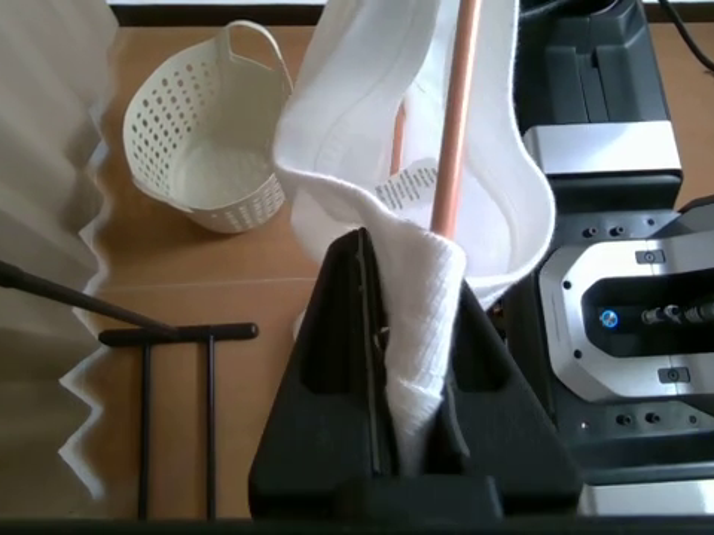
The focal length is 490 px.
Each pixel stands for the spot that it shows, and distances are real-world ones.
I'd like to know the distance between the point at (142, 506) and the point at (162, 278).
About 55.3 cm.
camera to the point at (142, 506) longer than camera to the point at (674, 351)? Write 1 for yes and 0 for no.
1
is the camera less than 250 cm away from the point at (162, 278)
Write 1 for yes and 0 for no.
1
